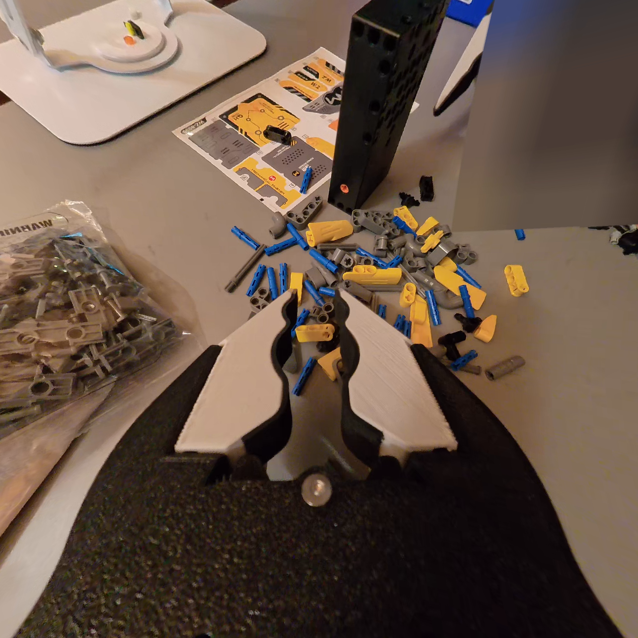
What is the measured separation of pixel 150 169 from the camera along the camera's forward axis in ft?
0.696

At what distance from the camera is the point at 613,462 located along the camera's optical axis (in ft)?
0.504

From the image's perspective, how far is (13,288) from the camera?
0.135 m

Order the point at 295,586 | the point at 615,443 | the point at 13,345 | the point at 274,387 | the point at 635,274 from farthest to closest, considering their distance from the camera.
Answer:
the point at 635,274 → the point at 615,443 → the point at 13,345 → the point at 274,387 → the point at 295,586

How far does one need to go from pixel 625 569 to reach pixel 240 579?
0.211 m

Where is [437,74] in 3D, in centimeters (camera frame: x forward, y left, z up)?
(28.2, -12.5, 25.8)

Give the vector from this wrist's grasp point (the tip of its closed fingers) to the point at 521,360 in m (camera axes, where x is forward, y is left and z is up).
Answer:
(0.015, -0.126, -0.040)

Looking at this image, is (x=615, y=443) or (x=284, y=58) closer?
(x=615, y=443)

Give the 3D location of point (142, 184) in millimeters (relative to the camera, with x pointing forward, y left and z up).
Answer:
(206, 136, 103)

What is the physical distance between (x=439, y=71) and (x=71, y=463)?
448 mm

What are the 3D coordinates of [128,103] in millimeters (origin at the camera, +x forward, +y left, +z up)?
(233, 166, 188)

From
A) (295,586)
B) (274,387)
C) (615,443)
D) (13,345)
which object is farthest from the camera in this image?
(615,443)

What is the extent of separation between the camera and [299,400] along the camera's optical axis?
15.6cm

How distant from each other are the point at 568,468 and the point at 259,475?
0.187 m

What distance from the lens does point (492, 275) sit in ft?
0.644

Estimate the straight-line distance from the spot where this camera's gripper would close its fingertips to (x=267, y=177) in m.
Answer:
0.126

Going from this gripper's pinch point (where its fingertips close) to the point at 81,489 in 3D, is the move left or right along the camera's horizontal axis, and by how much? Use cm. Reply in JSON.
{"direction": "left", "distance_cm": 11.9}

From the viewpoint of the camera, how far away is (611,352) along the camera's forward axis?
17.9 centimetres

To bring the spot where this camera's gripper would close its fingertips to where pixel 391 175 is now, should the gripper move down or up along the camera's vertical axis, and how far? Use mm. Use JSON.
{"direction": "up", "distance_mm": 107}

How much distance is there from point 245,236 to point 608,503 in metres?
0.267

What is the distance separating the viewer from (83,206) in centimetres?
18.6

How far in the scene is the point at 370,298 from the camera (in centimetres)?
18.1

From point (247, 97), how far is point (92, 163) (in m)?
0.145

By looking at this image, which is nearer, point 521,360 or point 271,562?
point 271,562

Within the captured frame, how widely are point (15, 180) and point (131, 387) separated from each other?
193mm

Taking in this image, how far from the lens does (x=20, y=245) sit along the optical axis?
0.496 ft

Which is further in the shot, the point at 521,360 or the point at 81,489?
the point at 521,360
